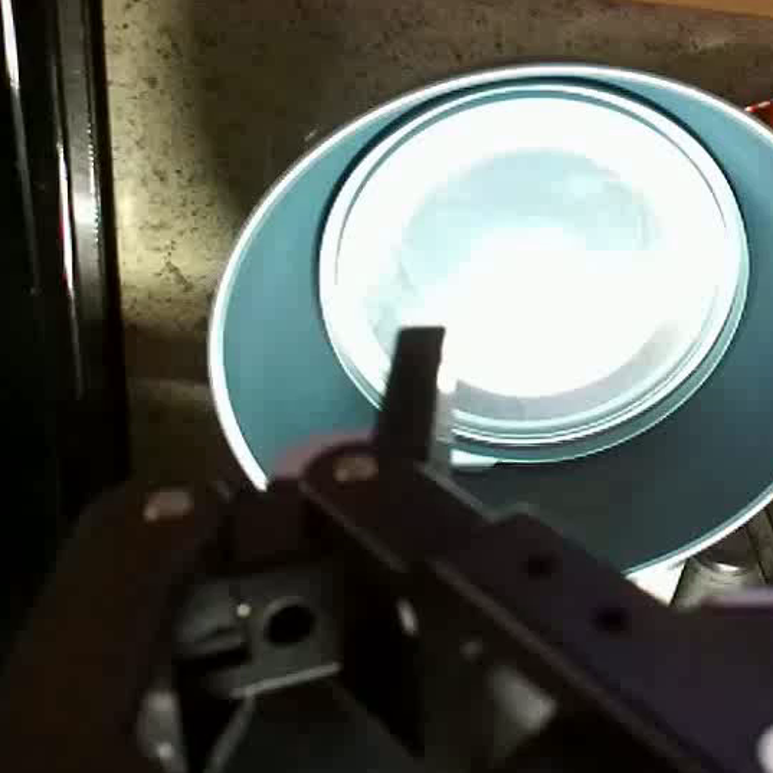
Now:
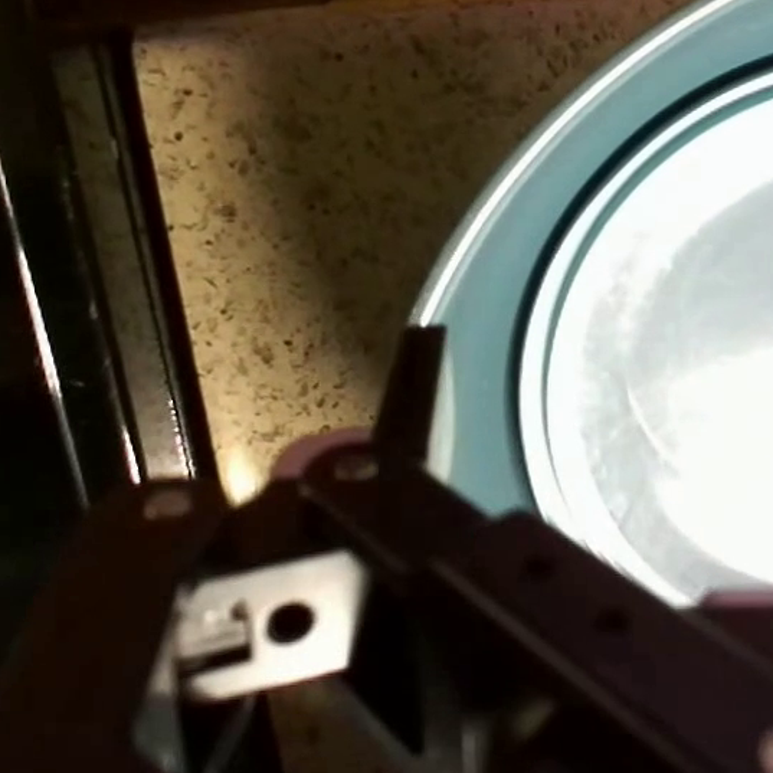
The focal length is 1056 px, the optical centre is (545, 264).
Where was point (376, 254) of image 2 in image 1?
[247, 127]
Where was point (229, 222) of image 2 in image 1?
[151, 87]
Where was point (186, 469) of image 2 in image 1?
[97, 240]
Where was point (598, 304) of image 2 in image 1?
[383, 196]
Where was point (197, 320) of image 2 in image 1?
[119, 145]
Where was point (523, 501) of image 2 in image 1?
[314, 304]
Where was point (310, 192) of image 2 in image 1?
[209, 79]
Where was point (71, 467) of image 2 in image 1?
[27, 231]
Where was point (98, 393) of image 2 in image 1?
[52, 192]
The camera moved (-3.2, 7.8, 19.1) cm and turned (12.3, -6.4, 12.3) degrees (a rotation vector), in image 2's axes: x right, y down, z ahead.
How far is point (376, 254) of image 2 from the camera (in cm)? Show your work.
Match in image 1: (247, 127)
Lens distortion: small
With the camera's turn undone = (247, 127) rotated by (-12.3, 6.4, -12.3) degrees = (373, 406)
Disparity in y = 406 - 254 = 152 px
Pixels from centre = 406 - 264 = 142 px
Depth = (focal length * move down - pixels from centre * move ahead) / disparity = (1056 * 7.8 - 142 * 19.1) / 152 = (8236.8 - 2712.2) / 152 = 5524.6 / 152 = 36.3 cm
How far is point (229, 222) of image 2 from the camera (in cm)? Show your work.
Match in image 1: (151, 87)
Lens distortion: small
With the camera's turn undone = (151, 87) rotated by (-12.3, 6.4, -12.3) degrees = (278, 388)
Disparity in y = 388 - 222 = 166 px
Pixels from centre = 388 - 264 = 124 px
Depth = (focal length * move down - pixels from centre * move ahead) / disparity = (1056 * 7.8 - 124 * 19.1) / 166 = (8236.8 - 2368.4) / 166 = 5868.4 / 166 = 35.4 cm
